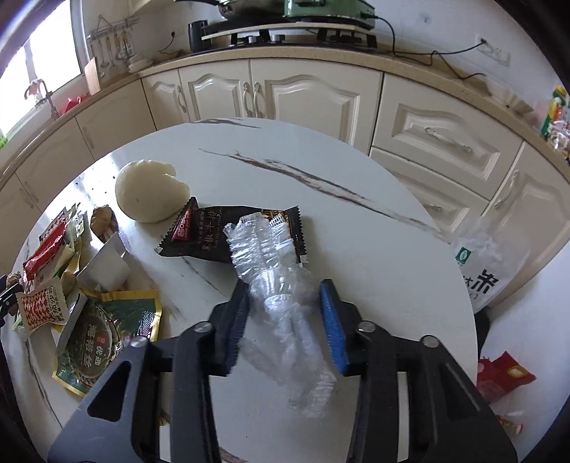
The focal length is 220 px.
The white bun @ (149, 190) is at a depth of 5.8 in.
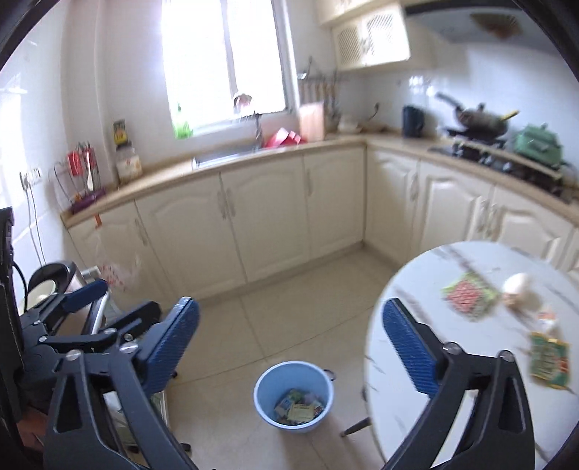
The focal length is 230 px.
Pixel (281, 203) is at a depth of 48.2 in.
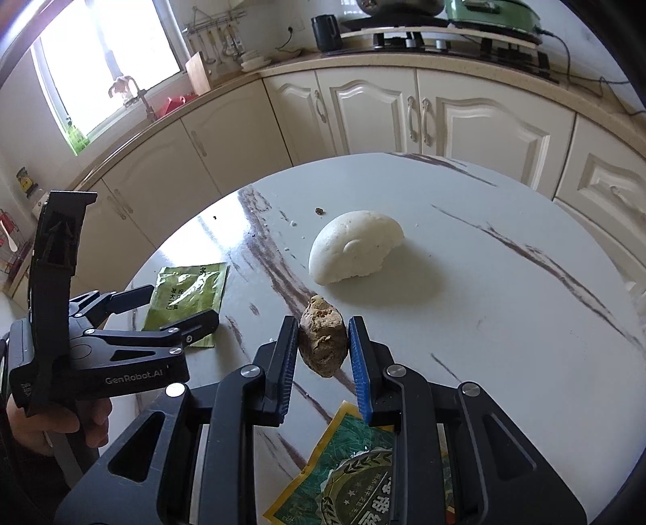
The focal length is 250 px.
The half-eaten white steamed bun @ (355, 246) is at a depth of 6.2 in.
